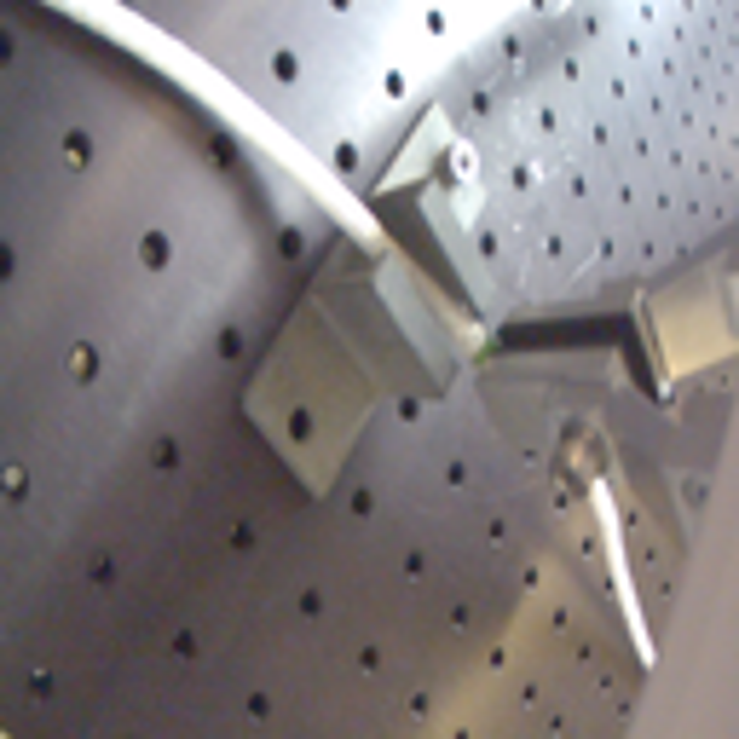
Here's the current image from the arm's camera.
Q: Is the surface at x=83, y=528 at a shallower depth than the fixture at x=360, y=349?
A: Yes.
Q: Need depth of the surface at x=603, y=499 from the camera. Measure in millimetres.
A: 218 millimetres.
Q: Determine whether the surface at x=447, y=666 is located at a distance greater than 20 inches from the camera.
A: No.
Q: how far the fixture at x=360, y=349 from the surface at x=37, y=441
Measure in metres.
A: 0.080 metres.
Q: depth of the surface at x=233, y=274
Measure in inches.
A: 5.6 inches.
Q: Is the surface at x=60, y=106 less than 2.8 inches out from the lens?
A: No.
